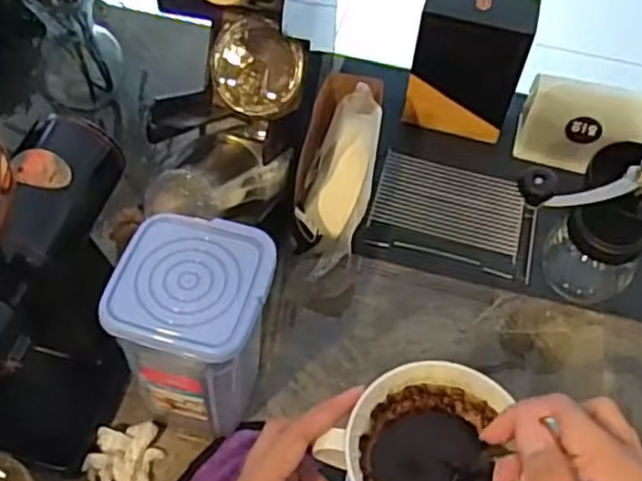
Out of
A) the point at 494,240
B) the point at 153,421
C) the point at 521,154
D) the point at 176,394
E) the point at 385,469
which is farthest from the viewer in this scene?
the point at 521,154

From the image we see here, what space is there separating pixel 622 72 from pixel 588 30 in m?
0.647

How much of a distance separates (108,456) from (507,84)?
54.2 centimetres

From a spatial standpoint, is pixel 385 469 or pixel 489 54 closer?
pixel 385 469

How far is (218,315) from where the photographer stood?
0.493 metres

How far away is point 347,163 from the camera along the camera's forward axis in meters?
0.698

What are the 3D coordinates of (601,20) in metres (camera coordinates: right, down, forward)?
(1.010, -0.793, 2.536)

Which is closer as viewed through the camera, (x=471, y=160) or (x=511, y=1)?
(x=511, y=1)

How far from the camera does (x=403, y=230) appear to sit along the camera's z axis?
740mm

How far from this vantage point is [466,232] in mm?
736

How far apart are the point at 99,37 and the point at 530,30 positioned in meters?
0.472

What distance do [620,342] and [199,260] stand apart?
440 mm

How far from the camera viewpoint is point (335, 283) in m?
0.711

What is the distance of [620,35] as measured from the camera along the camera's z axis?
2525 millimetres

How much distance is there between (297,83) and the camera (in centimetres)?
72.0

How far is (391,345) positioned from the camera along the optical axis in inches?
26.74

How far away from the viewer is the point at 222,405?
1.940ft

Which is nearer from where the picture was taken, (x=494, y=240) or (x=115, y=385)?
(x=115, y=385)

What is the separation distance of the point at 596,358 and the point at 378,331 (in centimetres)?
21.2

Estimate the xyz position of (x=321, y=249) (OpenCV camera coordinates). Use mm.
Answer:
(0, 9, 706)

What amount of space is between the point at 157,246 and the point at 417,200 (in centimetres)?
32.3

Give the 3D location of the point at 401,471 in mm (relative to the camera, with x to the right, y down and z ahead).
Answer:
(50, 144, 439)

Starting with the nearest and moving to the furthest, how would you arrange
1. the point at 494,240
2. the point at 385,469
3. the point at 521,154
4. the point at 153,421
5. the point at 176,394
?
the point at 385,469 → the point at 176,394 → the point at 153,421 → the point at 494,240 → the point at 521,154
